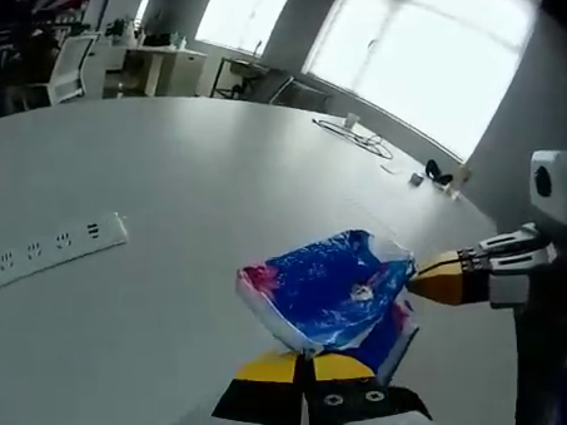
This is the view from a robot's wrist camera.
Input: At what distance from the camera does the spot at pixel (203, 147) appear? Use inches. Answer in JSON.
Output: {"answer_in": 20.9}
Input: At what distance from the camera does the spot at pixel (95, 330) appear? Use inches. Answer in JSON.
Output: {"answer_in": 6.7}
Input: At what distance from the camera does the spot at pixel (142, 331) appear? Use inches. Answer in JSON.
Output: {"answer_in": 7.6}
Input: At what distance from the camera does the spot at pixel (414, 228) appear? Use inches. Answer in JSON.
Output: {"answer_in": 23.2}
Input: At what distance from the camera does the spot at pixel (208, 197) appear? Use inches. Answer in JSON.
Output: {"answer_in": 15.5}
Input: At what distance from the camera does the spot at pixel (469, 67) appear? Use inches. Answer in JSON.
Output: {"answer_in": 57.1}
